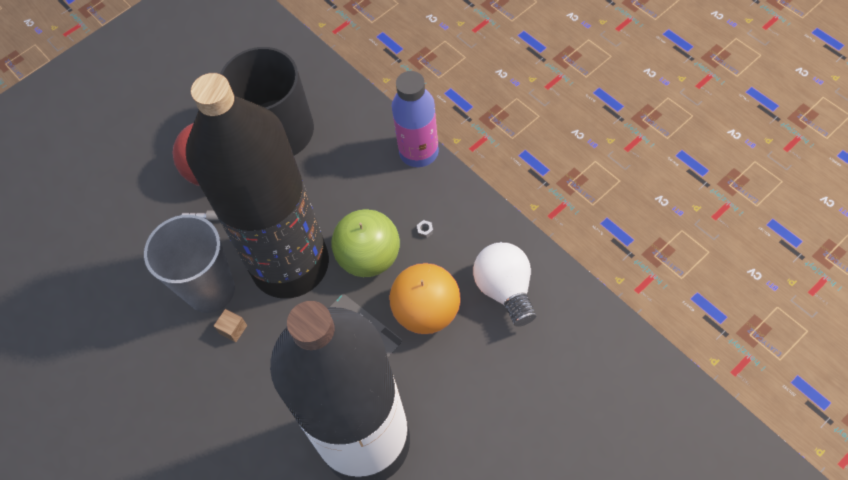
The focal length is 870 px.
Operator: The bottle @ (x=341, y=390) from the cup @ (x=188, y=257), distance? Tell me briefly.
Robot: About 0.370 m apart.
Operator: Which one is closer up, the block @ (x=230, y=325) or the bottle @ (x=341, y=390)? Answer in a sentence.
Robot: It's the bottle.
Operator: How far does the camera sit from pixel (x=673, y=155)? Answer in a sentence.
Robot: I'd estimate 1.921 m.
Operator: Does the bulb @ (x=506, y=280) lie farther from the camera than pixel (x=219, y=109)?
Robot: Yes
